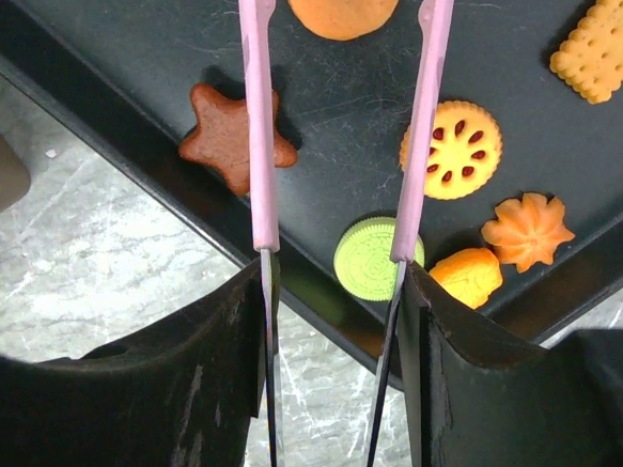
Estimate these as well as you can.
On a slide of this picture viewed from its printed side, which way from the brown star is the orange flower at (526, 233), left or right?
[a] right [b] left
a
When handing tools across in bottom-to-top image order, which of the green round or the brown star passes over first?
[a] the brown star [b] the green round
b
If this photo were flipped top to bottom, would the brown star appear to the right or left of the orange flower at (526, 233)?
[a] left [b] right
a
Poking the rectangular biscuit so it drifts away from the green round: left or right side, as the camera sees it?
[a] right [b] left
b
Scanning the image left to right, which of the rectangular biscuit or the green round would the arm reach last?
[a] the green round [b] the rectangular biscuit
b
